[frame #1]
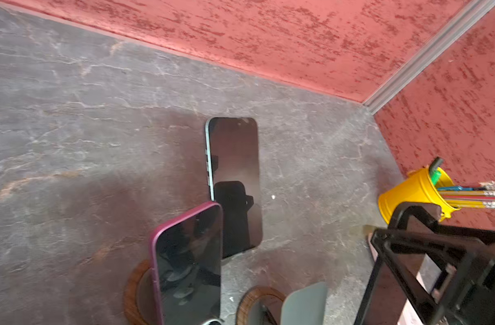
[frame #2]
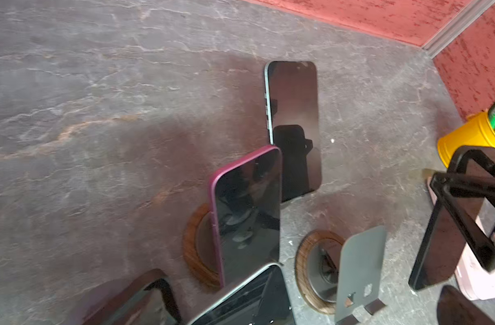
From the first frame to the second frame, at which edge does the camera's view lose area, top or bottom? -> top
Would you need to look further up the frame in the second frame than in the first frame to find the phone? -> yes
